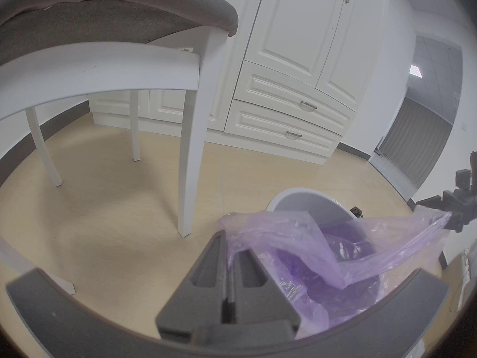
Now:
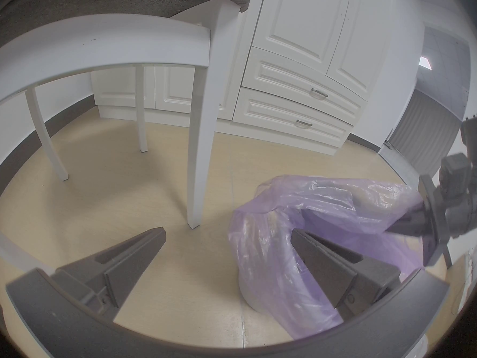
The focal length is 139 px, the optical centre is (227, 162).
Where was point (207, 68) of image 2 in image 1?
[196, 91]
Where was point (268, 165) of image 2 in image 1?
[258, 175]
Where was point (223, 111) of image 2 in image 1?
[215, 122]
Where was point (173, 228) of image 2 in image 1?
[164, 236]
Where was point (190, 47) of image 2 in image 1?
[181, 73]
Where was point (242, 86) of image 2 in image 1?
[234, 98]
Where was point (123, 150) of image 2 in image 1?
[116, 159]
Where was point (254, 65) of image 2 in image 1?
[245, 78]
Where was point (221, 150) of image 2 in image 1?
[213, 160]
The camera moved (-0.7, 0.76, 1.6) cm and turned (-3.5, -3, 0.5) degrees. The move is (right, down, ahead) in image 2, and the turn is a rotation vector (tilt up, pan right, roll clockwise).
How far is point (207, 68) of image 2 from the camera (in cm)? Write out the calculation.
In image 1: (196, 91)
Lens distortion: too large to triangulate
Depth ≈ 12.1 cm
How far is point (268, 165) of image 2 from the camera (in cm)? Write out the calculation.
In image 1: (258, 175)
Lens distortion: small
With the camera's turn undone = (258, 175) rotated by (3.5, 3, -0.5) degrees = (266, 166)
Shift in x = 266 - 268 = -2 px, too small to triangulate
Depth ≈ 61.5 cm
